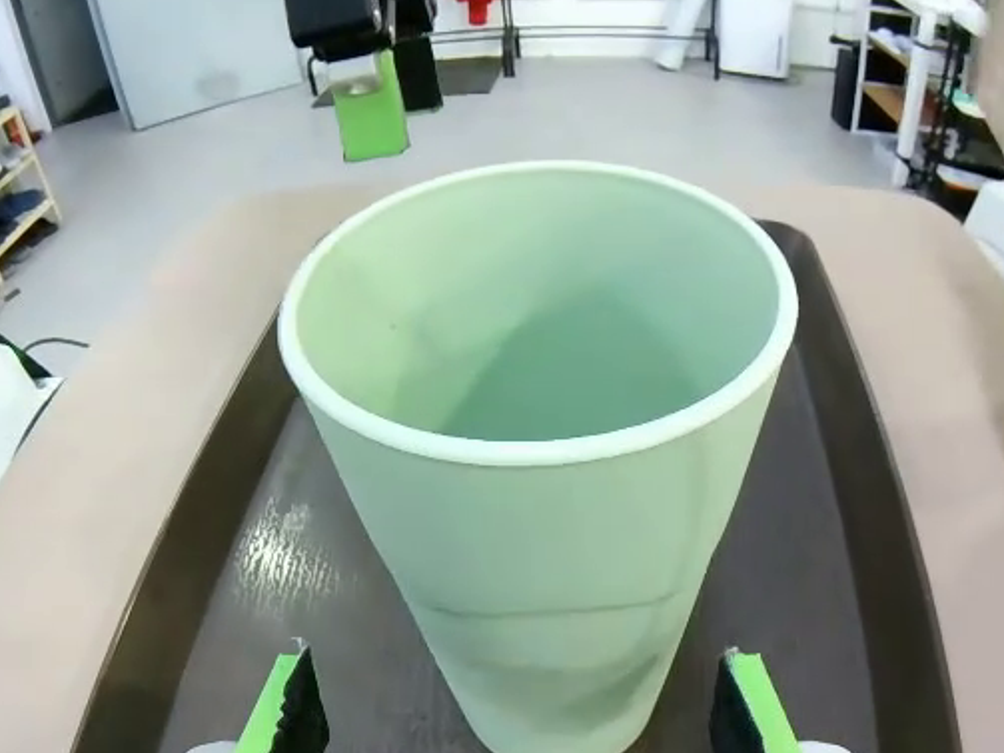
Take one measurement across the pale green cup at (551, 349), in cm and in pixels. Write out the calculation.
Real size ~ 10.6 cm
Edges: (463, 172), (687, 620)
Size in the image = sqrt((687 - 463)**2 + (620 - 172)**2) = 501 px
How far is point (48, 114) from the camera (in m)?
3.67
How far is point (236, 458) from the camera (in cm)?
30.7
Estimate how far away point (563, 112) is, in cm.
283.0
